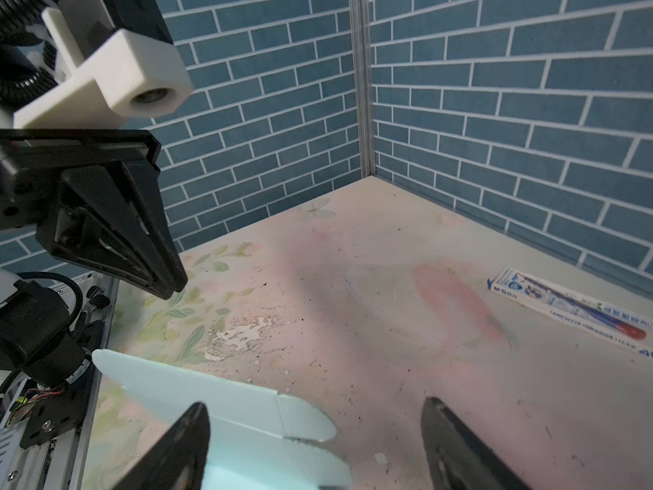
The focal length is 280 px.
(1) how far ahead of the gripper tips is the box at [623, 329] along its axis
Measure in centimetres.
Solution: 18.6 cm.
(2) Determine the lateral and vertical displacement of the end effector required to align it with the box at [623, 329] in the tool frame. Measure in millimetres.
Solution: Right 369 mm, down 128 mm.
